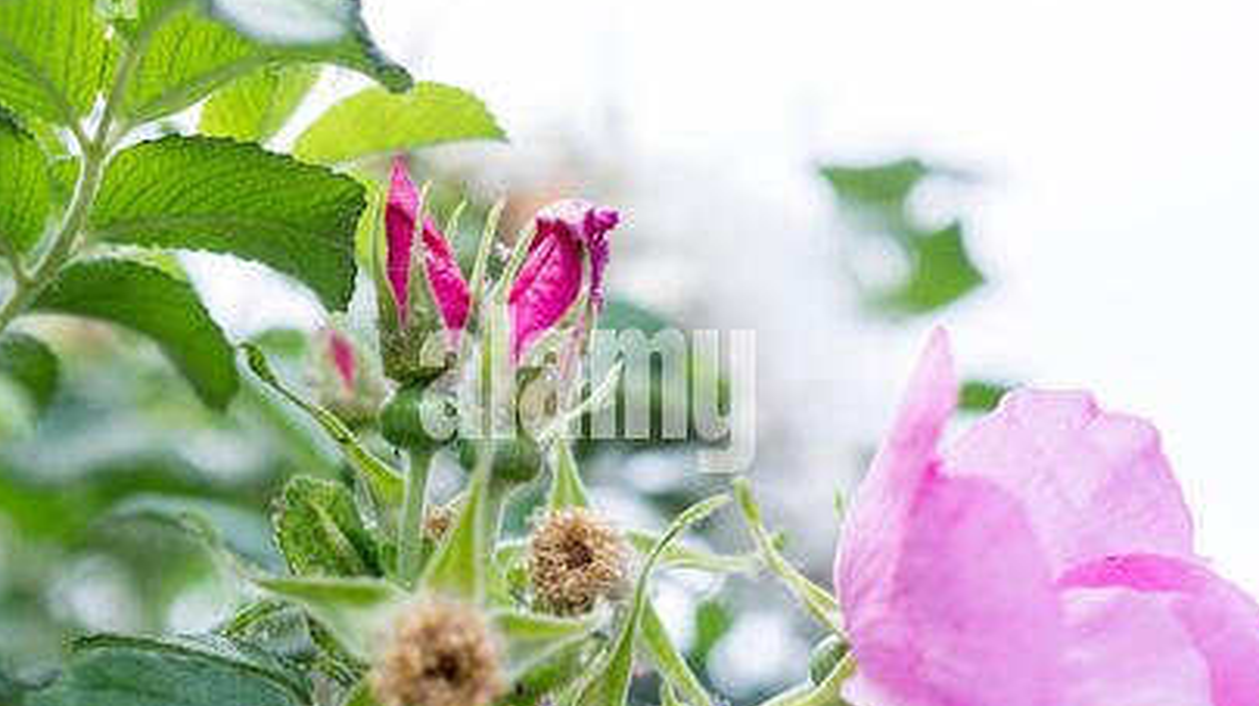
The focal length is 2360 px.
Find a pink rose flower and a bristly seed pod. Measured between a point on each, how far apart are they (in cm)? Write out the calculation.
Pink rose flower: at (430, 250), depth: about 23.9 cm
Bristly seed pod: at (439, 667), depth: about 20.7 cm
Difference across the image: about 3.9 cm
Depth difference = 23.9 - 20.7 = 3.2 cm
Total distance = sqrt(difference across the image^2 + depth difference^2) = sqrt(3.9^2 + 3.2^2) = 5.0 cm
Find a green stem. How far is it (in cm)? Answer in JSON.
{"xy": [45, 265], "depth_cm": 26.2}
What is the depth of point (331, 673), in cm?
23.3
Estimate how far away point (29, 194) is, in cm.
25.4
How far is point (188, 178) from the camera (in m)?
0.251
